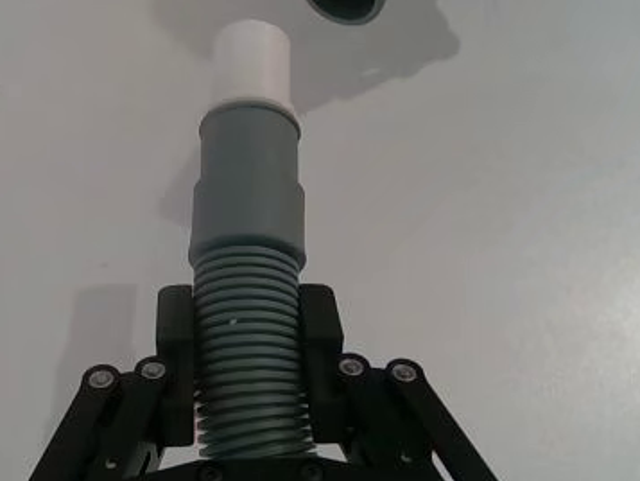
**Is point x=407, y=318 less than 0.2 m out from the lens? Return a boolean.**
false

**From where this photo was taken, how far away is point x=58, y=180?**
0.283 m

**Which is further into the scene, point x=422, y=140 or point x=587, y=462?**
point x=422, y=140

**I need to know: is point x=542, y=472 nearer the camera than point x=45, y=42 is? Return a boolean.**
true

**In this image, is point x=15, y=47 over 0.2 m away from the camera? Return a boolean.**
true

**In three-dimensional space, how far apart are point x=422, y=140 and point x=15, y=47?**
0.193 m

